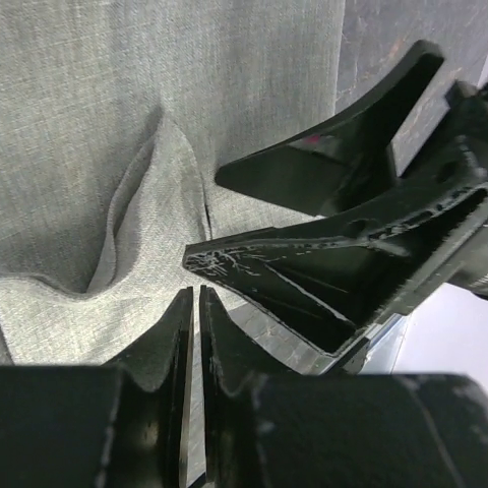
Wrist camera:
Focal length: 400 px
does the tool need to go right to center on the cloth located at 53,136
Nope
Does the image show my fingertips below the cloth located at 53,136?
Yep
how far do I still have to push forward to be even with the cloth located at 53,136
59 mm
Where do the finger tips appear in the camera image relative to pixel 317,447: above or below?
Above
